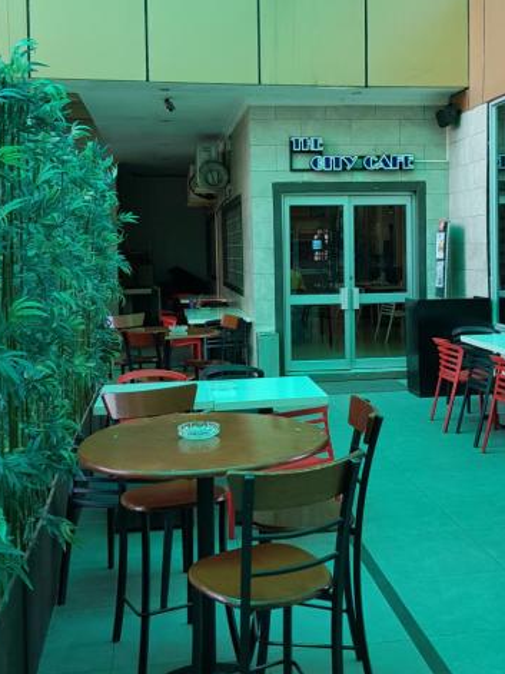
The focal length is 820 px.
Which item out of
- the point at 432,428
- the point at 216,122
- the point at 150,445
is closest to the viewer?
the point at 150,445

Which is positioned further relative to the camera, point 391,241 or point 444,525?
point 391,241

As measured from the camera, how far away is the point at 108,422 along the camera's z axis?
5.95 meters

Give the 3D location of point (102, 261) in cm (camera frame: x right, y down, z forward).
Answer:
(-104, -53, 574)

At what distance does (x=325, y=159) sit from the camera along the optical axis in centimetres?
913

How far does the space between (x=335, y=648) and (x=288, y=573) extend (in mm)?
246

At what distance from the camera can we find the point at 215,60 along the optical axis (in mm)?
8161

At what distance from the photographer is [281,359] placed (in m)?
9.47

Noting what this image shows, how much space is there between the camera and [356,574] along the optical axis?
2849mm

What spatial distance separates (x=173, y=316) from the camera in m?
10.2

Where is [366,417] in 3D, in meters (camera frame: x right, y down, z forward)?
(0.41, 0.29, 2.96)

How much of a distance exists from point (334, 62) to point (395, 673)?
21.8 feet

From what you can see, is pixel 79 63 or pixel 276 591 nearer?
pixel 276 591

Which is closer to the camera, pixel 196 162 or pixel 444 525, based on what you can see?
pixel 444 525

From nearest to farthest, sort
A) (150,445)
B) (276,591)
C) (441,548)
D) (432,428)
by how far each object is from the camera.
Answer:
(276,591), (150,445), (441,548), (432,428)

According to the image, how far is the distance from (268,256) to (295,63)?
86.6 inches

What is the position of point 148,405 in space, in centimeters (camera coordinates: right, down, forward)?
(-48, 31, 388)

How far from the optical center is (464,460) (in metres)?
5.95

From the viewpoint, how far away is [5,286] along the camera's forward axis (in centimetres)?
280

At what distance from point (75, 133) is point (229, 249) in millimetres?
8751

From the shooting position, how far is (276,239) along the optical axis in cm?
927

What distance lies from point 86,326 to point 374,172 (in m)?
4.85

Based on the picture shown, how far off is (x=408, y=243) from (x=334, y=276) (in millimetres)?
977
